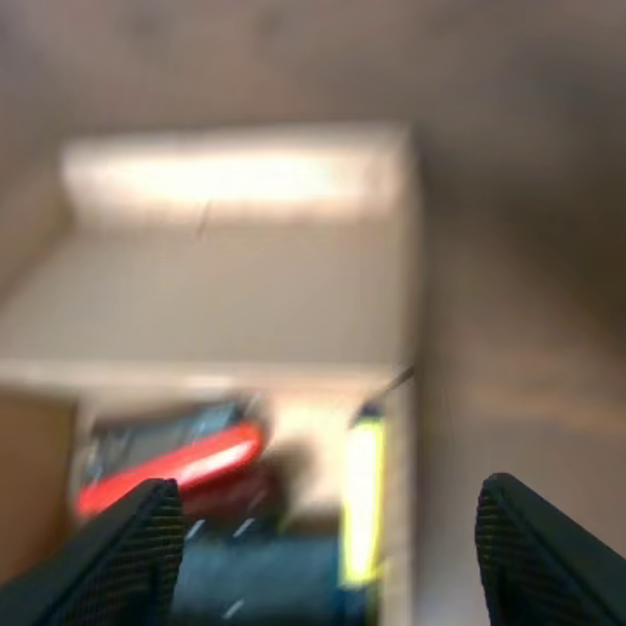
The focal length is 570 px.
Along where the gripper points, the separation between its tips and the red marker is 161 millimeters.
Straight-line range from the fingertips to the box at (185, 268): 211 millimeters.
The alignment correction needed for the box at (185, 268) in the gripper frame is 72 millimeters left and 28 millimeters down.
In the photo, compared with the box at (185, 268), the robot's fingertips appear lower.
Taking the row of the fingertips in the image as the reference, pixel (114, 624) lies below it.
